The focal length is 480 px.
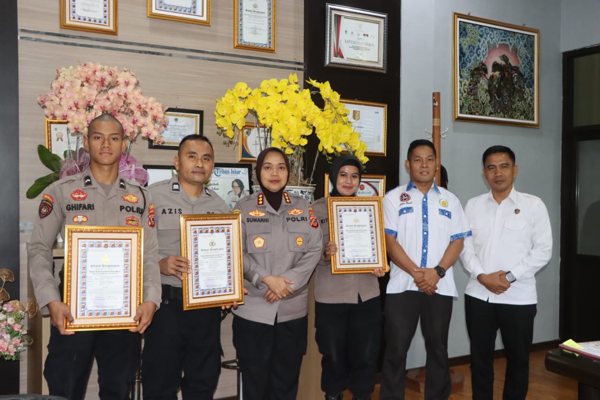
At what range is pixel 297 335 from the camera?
257 centimetres

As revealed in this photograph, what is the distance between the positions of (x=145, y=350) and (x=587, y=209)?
14.1 feet

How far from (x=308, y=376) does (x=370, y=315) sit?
0.66m

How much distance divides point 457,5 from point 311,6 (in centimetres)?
148

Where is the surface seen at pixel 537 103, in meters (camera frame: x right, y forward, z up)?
(2.29, 4.64, 0.93)

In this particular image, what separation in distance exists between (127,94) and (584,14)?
14.3ft

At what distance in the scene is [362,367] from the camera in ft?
9.05

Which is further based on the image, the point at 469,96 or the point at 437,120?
the point at 469,96

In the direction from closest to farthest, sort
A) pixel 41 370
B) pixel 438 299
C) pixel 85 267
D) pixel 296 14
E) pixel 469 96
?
pixel 85 267 → pixel 41 370 → pixel 438 299 → pixel 296 14 → pixel 469 96

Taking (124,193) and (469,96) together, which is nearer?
(124,193)

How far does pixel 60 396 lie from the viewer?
2.08 meters

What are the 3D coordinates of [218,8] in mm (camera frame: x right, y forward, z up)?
(-557, 3291, 1309)

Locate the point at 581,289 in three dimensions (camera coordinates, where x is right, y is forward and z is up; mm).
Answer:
(2762, 4727, -875)

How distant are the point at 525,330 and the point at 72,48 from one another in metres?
3.18

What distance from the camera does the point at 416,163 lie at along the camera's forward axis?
9.60 feet

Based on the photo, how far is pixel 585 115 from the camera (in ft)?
15.4

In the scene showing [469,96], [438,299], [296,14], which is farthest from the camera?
[469,96]

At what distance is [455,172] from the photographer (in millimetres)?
4270

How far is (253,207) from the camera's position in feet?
8.55

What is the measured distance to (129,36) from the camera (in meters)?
3.05

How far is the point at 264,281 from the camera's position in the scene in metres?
2.45

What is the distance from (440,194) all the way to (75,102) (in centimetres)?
211

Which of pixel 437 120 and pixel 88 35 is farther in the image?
pixel 437 120
